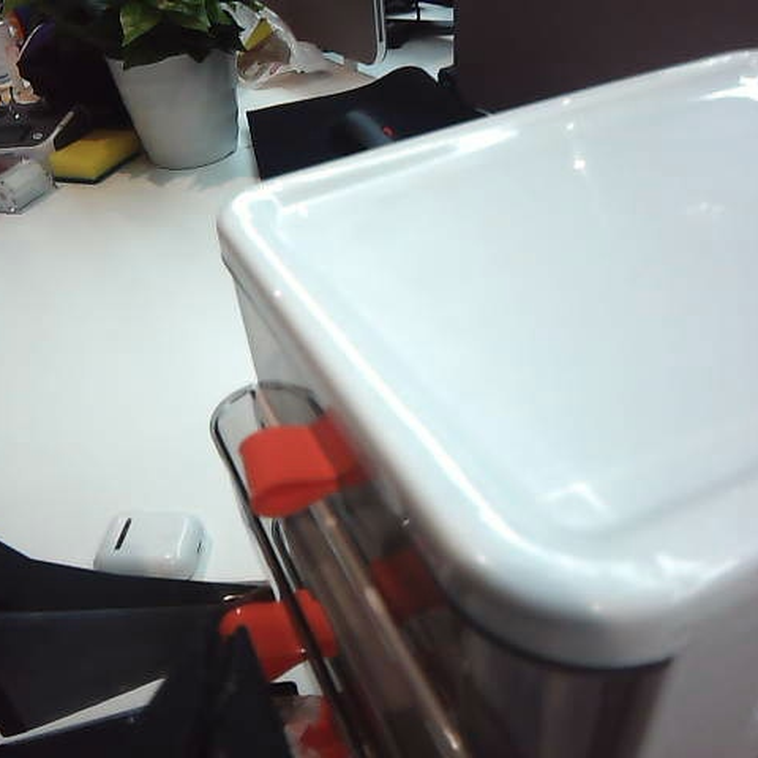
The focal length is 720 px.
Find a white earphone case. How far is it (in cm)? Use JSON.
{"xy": [152, 542], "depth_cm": 38.5}
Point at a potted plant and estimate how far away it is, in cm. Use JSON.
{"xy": [185, 101], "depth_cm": 76.8}
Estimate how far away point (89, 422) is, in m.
0.50
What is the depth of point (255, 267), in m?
0.14
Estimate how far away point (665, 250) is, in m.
0.13
